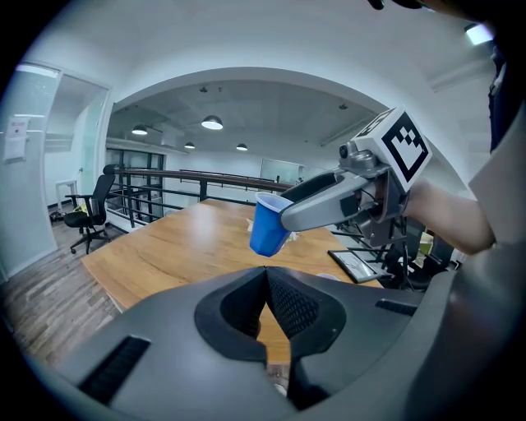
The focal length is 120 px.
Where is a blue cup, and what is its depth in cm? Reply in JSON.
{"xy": [267, 227], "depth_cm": 13.2}
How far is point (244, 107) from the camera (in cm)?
343.4
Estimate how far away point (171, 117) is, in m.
3.505
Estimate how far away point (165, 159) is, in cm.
511.5
